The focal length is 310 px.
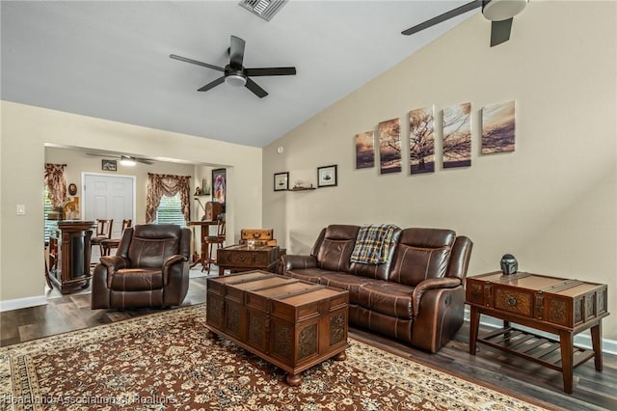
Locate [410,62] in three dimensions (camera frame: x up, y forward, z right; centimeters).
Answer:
(188, 412, 133)

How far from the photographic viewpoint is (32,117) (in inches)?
157

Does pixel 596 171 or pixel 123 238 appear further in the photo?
pixel 123 238

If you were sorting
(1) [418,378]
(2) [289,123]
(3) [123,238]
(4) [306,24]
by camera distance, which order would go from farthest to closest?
(2) [289,123] > (3) [123,238] > (4) [306,24] > (1) [418,378]

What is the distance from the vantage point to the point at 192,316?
11.7 ft

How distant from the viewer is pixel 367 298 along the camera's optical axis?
311 cm

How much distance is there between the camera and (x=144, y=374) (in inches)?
90.8

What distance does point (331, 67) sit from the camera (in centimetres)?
418

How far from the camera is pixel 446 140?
3758 mm

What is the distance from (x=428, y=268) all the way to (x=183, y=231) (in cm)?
321

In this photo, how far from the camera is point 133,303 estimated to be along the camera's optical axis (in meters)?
3.68

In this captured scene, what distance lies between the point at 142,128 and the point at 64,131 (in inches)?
38.6

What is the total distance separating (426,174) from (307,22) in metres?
2.25

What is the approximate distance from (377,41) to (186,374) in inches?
154

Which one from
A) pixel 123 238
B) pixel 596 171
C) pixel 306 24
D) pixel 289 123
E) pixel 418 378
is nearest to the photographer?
pixel 418 378

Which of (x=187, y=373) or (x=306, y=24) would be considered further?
(x=306, y=24)

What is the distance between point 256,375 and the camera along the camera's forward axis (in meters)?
2.30

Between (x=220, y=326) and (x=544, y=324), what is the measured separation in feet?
8.38

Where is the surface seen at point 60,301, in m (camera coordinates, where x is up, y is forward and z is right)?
(-1.28, 4.20, -3.31)

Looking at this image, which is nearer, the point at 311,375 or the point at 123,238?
the point at 311,375

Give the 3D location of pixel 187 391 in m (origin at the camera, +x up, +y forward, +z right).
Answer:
(-1.24, 2.10, -0.81)

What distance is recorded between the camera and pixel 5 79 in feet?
11.4

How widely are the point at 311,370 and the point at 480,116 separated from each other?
124 inches
